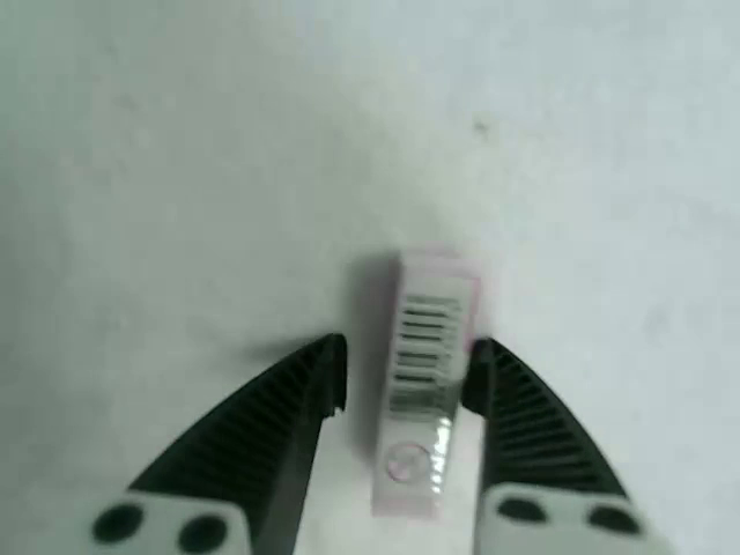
* **width (the small pink block) (meters):** 0.02
* **approx. length of the small pink block (meters):** 0.07
* **distance the small pink block located at (421, 380) to the white table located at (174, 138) (meters):** 0.08
* **the small pink block camera distance (meters):** 0.13
